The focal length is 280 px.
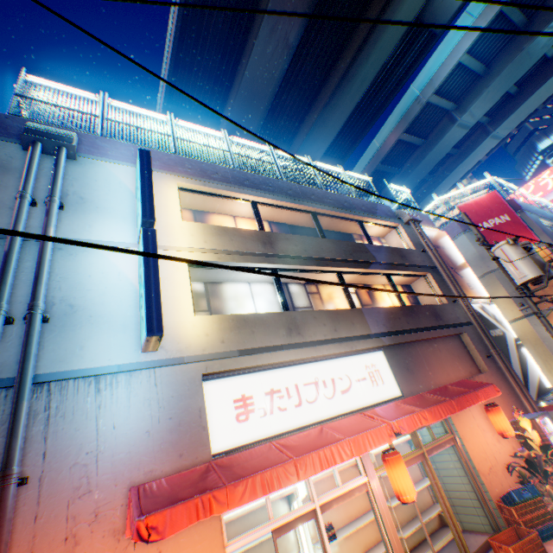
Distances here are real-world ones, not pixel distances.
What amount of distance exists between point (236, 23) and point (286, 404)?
21.6 metres

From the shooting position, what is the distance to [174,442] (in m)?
5.09

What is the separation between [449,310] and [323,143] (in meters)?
18.4

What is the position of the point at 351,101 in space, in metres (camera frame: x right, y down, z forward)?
(5.88, -13.76, 21.75)

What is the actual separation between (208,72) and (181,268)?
18.3 meters

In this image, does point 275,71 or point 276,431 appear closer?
point 276,431

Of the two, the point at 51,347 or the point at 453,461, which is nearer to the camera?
the point at 51,347

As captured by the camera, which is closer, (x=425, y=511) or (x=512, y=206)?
(x=425, y=511)

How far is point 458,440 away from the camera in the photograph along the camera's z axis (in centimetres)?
843

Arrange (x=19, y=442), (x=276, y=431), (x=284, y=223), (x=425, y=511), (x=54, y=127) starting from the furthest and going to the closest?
1. (x=284, y=223)
2. (x=425, y=511)
3. (x=54, y=127)
4. (x=276, y=431)
5. (x=19, y=442)

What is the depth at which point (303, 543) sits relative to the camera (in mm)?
6703

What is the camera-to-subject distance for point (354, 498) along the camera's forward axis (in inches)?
309

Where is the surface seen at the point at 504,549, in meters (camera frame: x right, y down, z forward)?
(5.20, 6.24, 6.31)

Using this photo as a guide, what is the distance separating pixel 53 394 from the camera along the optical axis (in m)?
4.69

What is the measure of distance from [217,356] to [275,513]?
4.25 m

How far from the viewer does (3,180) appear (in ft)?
20.5

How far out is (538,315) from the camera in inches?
395

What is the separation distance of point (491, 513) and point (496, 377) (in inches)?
201

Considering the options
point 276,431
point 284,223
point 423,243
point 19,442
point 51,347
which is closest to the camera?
point 19,442

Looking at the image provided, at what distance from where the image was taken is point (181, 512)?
12.8 feet

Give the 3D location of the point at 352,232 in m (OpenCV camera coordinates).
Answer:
(3.82, -2.20, 13.96)

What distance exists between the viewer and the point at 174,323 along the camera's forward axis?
6.28 metres

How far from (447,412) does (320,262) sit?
18.6ft
